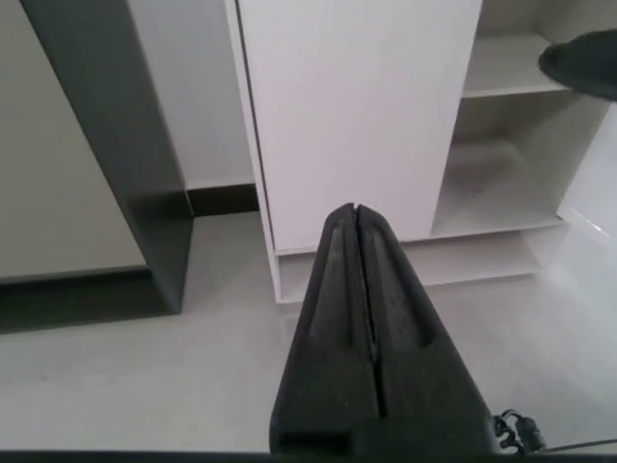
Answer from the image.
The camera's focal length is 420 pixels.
Input: Pick the farther one: the point at 167,350 or the point at 269,194.
Output: the point at 167,350
Input: How much distance separates the camera from the point at 351,58? No need to be exact.
Output: roughly 46 centimetres
Input: Tell me the distance from the viewpoint to the point at 224,139. No need to be exact.
Output: roughly 81 centimetres
Input: How far are the point at 22,84 and the point at 269,194 from each other? No need to be exact.
Output: roughly 29 centimetres
Input: Which sits further from the lens, the point at 206,260 or the point at 22,84?
Output: the point at 206,260
Input: please estimate depth for the point at 528,269
No need to be exact.
Output: roughly 74 centimetres
